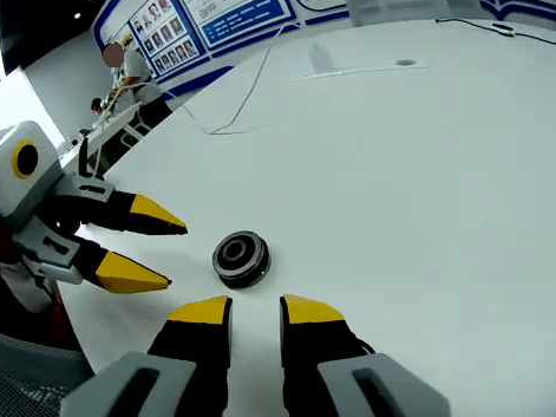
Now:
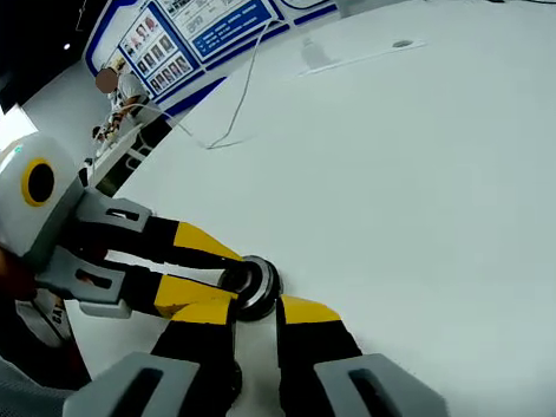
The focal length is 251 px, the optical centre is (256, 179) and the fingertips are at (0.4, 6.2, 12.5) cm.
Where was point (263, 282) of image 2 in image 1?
[255, 255]
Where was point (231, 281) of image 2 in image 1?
[225, 253]
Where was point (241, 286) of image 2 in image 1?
[234, 256]
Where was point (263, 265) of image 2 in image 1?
[257, 240]
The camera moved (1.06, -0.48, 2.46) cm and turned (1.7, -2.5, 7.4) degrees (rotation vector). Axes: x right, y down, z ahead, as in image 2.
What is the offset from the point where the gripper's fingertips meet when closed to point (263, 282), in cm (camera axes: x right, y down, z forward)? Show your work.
In image 1: (255, 255)
Lens distortion: too large to triangulate
Estimated depth ≈ 14.1 cm
Right of the camera ≈ 0.5 cm
Down from the camera ≈ 6.2 cm
From the fingertips = (right, down, depth) - fingertips = (0.5, 6.2, 14.1) - (0.4, 6.2, 12.5) = (0.1, 0.0, 1.6) cm
If I closed now, would that point be between the fingertips? no
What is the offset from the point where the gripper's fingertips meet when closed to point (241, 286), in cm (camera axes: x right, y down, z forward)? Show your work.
In image 1: (234, 256)
Lens distortion: too large to triangulate
Estimated depth ≈ 14.4 cm
Right of the camera ≈ -0.9 cm
Down from the camera ≈ 6.6 cm
From the fingertips = (right, down, depth) - fingertips = (-0.9, 6.6, 14.4) - (0.4, 6.2, 12.5) = (-1.3, 0.4, 1.9) cm
If I closed now, would that point be between the fingertips? no
